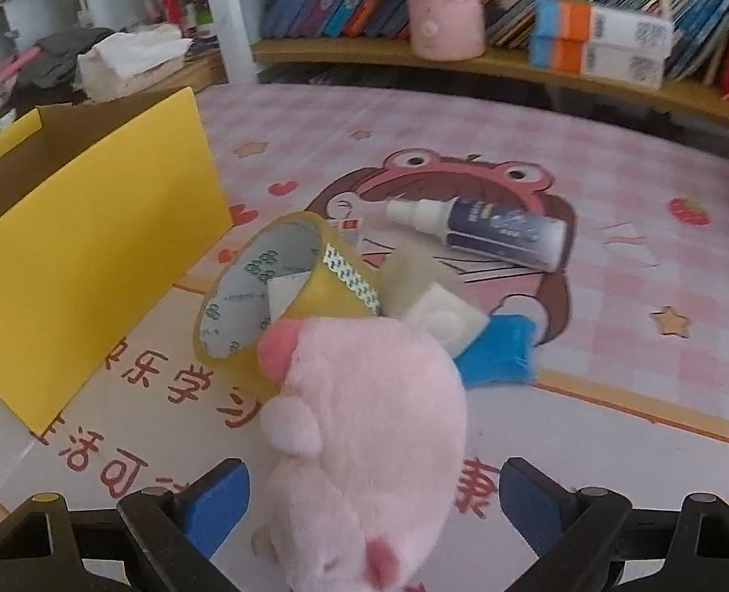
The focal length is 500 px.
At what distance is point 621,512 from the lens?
0.251ft

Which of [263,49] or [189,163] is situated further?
[263,49]

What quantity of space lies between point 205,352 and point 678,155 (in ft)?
1.500

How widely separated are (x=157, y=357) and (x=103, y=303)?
49 millimetres

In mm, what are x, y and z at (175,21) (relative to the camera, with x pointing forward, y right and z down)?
(669, -299, -446)

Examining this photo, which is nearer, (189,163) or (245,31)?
(189,163)

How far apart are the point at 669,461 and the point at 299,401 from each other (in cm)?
17.7

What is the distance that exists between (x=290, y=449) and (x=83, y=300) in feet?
0.629

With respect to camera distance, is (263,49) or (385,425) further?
(263,49)

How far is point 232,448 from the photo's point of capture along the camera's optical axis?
0.765 ft

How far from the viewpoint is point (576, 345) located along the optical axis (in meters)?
0.254

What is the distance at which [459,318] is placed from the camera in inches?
9.25

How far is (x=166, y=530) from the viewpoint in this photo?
0.072 meters

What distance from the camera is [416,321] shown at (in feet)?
0.758

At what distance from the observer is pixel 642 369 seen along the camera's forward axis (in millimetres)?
236

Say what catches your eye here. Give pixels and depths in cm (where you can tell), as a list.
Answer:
- tape roll (282, 298)
- pink plush pig (362, 438): 14.4 cm

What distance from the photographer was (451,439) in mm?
147

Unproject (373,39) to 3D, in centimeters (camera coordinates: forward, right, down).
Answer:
(61.6, 1.1, -35.3)
